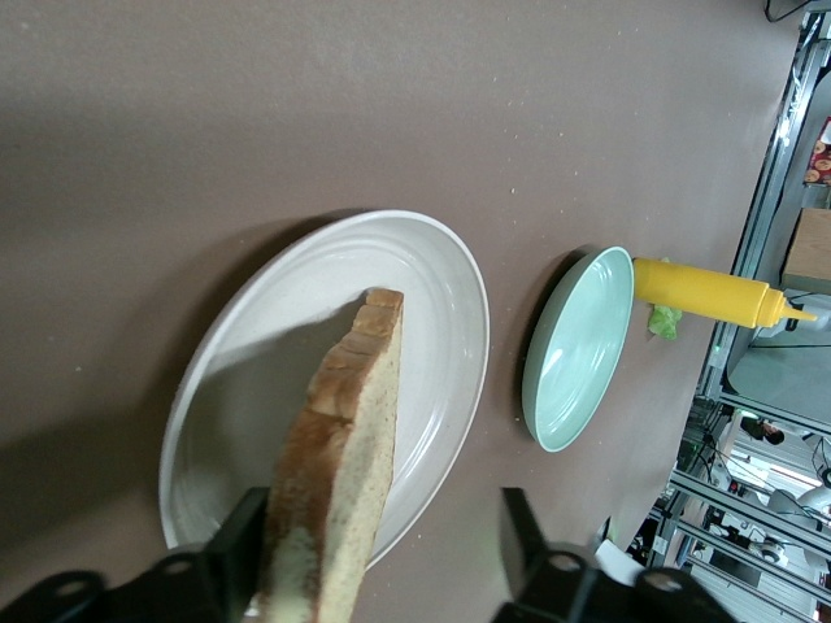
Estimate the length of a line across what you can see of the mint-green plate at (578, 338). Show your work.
Real span ≈ 19.4 cm
Edge pixels: (541, 444), (611, 247)
Span in pixels = √((611 - 541)² + (444 - 247)²) = 209 px
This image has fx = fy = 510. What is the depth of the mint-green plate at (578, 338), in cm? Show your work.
Depth = focal length · real span / span in pixels = 510 · 19.4 / 209 = 47.3 cm
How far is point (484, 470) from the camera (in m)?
0.436
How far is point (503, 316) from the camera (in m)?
0.382
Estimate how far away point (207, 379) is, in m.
0.189
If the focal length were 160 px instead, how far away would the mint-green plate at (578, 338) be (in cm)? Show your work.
Depth = focal length · real span / span in pixels = 160 · 19.4 / 209 = 14.9 cm
